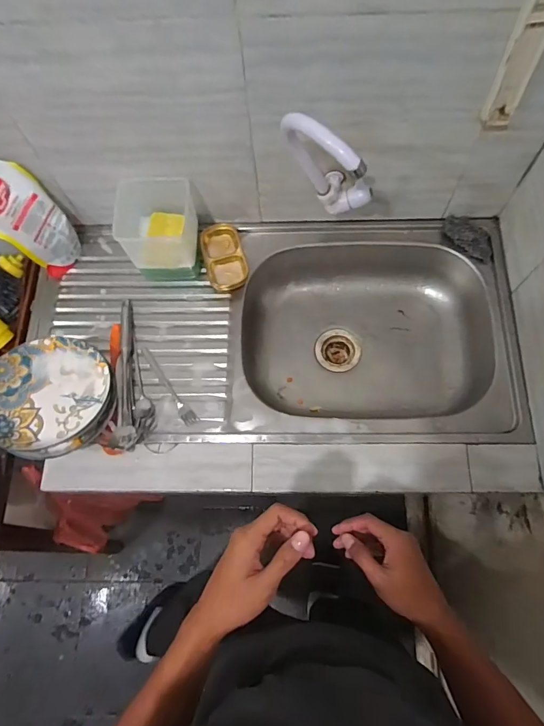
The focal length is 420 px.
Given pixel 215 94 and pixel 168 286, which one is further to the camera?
pixel 168 286

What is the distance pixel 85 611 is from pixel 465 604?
1.197m

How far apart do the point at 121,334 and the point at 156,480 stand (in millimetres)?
302

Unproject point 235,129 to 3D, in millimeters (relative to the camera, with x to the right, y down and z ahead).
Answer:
(-61, -396, 757)

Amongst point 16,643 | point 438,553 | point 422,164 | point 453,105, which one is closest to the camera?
point 453,105

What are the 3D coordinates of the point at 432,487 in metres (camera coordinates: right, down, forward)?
(0.289, 0.226, 0.733)

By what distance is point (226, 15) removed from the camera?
0.596 metres

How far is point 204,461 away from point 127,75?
631 mm

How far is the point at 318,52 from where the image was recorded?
638 mm

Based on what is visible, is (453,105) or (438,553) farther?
(438,553)

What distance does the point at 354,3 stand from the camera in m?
0.574

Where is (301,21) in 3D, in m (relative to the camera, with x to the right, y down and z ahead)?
(0.041, -0.456, 0.603)

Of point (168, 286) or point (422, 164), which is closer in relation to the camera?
point (422, 164)

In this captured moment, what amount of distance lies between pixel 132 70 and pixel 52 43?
10.8cm

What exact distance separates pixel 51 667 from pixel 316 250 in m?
1.525

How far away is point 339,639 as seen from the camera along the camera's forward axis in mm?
503

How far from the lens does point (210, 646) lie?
1.307 ft

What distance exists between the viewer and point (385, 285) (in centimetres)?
100.0

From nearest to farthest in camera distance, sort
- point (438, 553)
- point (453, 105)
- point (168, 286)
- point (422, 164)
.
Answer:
point (453, 105) < point (422, 164) < point (168, 286) < point (438, 553)

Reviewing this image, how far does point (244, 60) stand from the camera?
2.138 feet

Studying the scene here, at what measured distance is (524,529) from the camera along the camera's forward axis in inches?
30.93

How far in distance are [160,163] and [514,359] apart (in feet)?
2.525

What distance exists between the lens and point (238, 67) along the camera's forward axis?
0.663 meters
